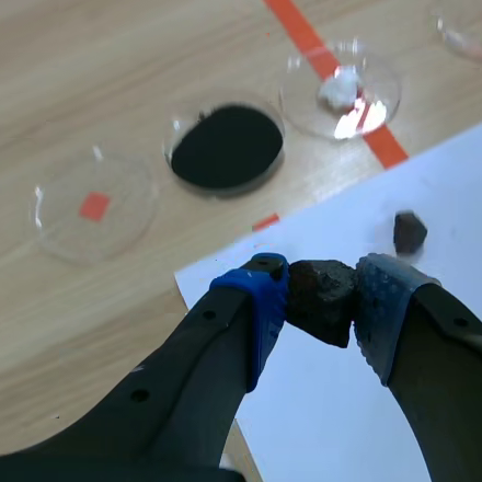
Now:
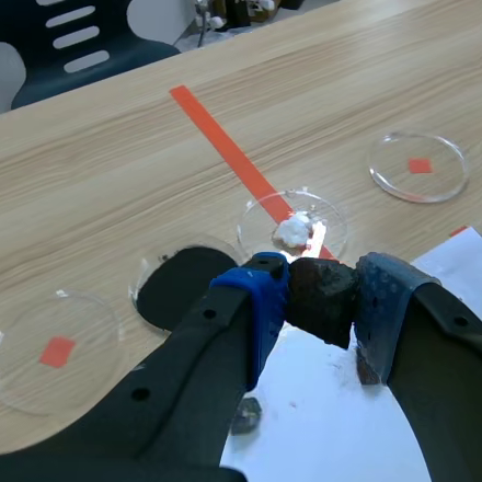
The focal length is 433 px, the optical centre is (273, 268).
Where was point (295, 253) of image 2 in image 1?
[339, 116]
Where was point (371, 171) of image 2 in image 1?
[439, 24]
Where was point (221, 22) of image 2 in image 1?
out of view
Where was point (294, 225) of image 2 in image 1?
[341, 82]
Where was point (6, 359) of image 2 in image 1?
[47, 212]
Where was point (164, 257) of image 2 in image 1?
[201, 115]
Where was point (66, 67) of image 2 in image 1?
out of view
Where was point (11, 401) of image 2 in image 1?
[53, 250]
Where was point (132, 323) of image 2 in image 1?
[166, 181]
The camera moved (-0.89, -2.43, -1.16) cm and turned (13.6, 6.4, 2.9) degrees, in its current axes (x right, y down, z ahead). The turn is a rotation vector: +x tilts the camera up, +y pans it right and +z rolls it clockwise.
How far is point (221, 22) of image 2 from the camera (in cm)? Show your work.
Same point in image 1: out of view, so can't triangulate
Depth ≈ 177.1 cm
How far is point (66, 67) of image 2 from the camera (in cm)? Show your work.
Same point in image 1: out of view, so can't triangulate
Depth ≈ 101.4 cm
